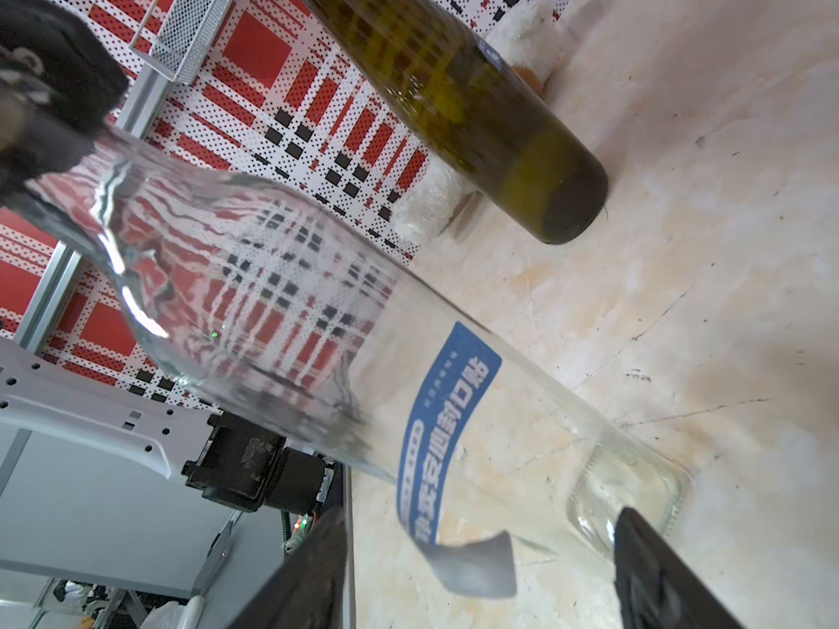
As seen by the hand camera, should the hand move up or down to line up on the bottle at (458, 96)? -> up
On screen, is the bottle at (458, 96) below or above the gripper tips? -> above
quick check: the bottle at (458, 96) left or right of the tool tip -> left
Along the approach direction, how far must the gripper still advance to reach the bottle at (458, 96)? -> around 228 millimeters
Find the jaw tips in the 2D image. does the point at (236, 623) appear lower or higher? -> lower
